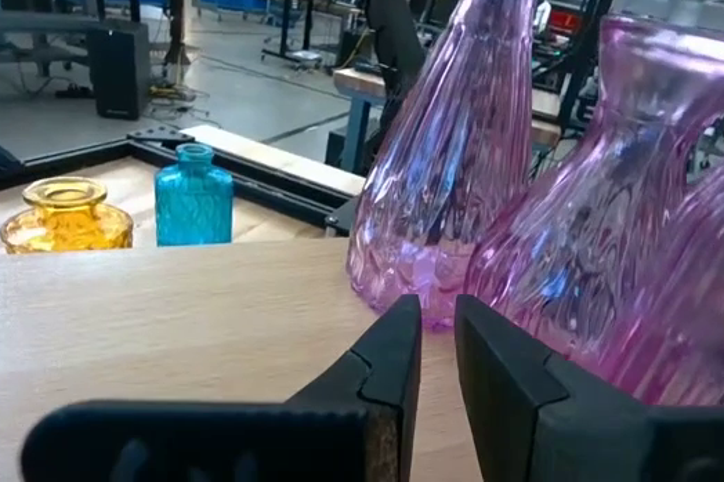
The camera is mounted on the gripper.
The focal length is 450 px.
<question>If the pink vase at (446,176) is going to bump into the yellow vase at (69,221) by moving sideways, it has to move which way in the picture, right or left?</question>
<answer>Left</answer>
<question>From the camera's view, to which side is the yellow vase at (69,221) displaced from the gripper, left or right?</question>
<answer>Left</answer>
